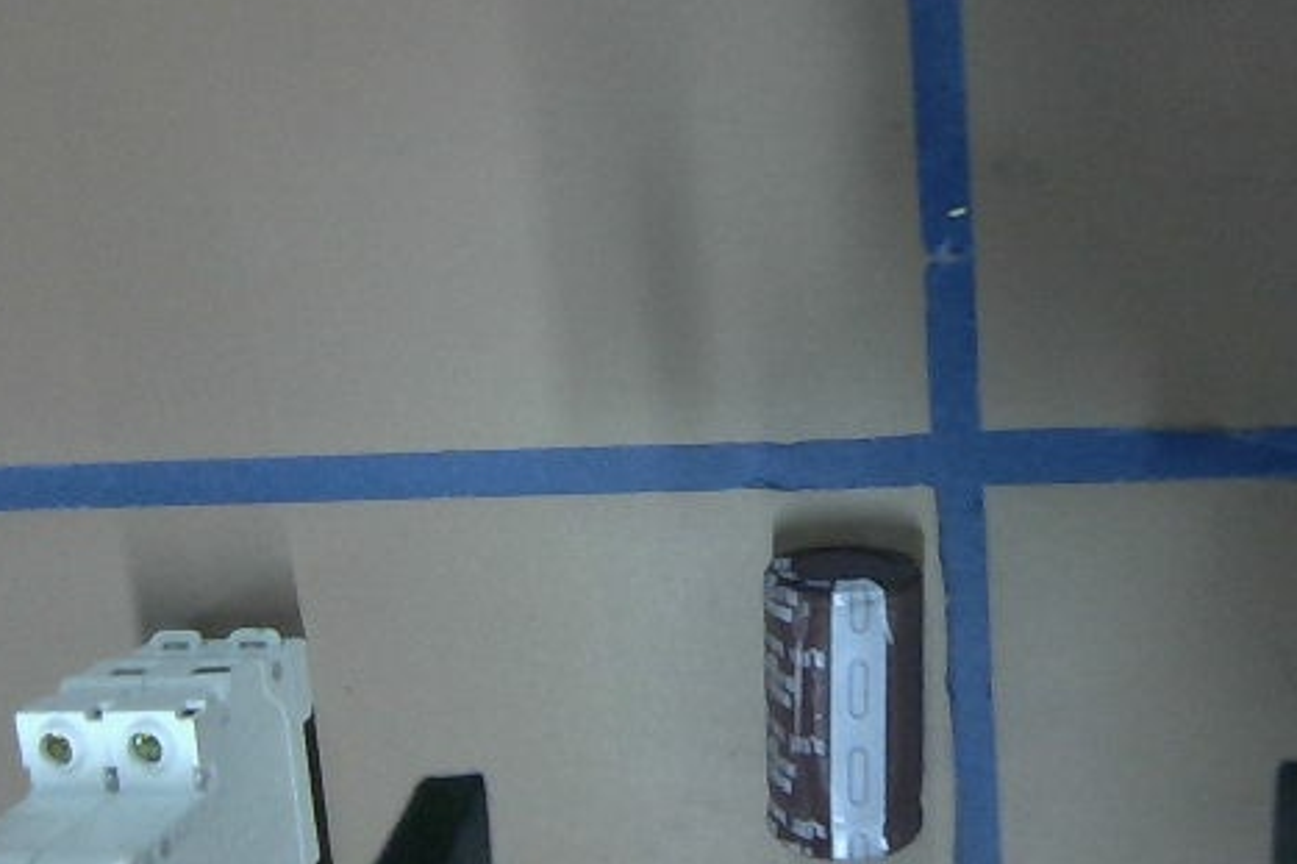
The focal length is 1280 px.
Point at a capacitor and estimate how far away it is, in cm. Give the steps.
Position in the image: (840, 604)
Edges: (844, 548), (844, 859)
Size in pixels = 859 - 548 = 311 px
Real size ≈ 5.8 cm
Depth = focal length · real size / size in pixels = 1280 · 5.8 / 311 = 23.9 cm
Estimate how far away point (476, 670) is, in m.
0.274
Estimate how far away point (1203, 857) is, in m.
0.259
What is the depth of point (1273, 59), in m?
0.238
